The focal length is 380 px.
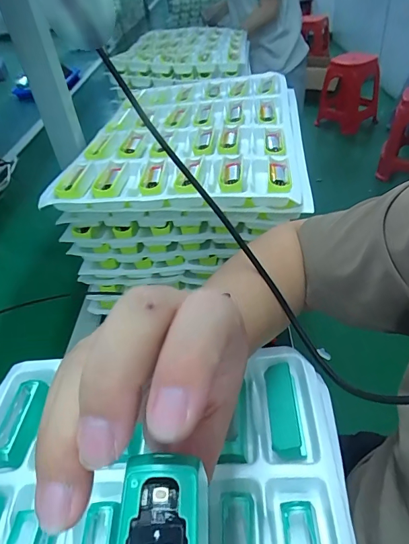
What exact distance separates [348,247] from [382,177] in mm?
2496

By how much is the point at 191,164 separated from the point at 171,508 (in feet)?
1.521

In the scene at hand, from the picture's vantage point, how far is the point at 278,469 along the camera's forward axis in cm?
29.9

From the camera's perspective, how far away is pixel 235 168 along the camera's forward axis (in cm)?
49.1

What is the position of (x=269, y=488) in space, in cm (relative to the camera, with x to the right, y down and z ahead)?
(5.0, 16.7, 29.4)

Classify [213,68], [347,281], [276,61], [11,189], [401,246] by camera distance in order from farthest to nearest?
[276,61], [11,189], [213,68], [347,281], [401,246]

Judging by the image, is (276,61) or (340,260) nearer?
(340,260)

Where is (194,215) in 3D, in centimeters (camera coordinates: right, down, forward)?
(-1.3, -7.1, 48.6)

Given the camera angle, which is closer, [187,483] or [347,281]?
[187,483]

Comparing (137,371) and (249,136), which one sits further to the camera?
(249,136)

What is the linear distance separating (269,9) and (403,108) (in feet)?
3.756

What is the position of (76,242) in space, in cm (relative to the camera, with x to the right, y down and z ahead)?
(-18.1, -4.2, 54.0)

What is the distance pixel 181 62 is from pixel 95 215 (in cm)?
56.9

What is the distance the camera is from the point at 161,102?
0.726 m

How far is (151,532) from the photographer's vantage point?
9.9 cm

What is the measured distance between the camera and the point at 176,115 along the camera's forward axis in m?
0.673

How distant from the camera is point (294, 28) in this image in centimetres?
157.4

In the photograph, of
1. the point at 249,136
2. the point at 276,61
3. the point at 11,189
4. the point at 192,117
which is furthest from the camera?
the point at 276,61

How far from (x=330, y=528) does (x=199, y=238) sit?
35.0cm

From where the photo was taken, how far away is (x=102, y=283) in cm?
58.7

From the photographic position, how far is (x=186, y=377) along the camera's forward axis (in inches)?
4.31

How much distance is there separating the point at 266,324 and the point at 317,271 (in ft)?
0.225

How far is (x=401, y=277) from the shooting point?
29.6 centimetres
